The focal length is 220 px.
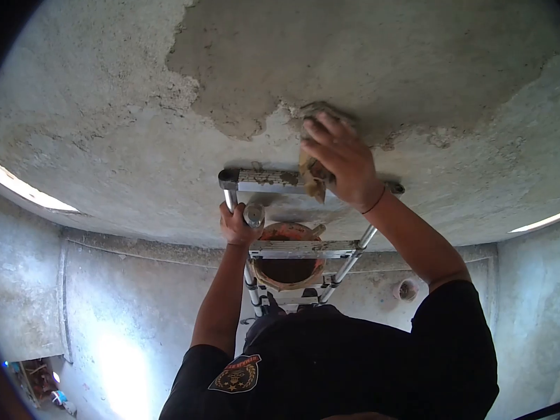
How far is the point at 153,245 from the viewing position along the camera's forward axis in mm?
1915

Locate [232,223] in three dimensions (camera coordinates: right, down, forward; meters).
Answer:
(-0.116, 0.033, 0.518)

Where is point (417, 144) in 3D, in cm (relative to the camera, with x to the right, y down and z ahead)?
(23.6, -11.5, 30.5)

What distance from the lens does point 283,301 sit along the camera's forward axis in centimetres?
117.5

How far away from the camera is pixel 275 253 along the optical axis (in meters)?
0.672

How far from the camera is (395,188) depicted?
0.464 meters

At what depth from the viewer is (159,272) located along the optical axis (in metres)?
1.870

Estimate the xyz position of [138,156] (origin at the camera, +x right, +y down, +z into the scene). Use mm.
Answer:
(-305, -113, 380)

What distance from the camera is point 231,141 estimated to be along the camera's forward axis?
13.83 inches

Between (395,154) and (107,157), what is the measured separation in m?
0.624

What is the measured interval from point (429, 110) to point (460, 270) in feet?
0.938

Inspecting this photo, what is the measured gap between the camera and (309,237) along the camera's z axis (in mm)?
856

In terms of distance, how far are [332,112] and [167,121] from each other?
251 millimetres

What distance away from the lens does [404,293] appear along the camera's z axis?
189.7 centimetres

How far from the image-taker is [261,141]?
1.149 ft

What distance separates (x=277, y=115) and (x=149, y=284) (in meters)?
2.247
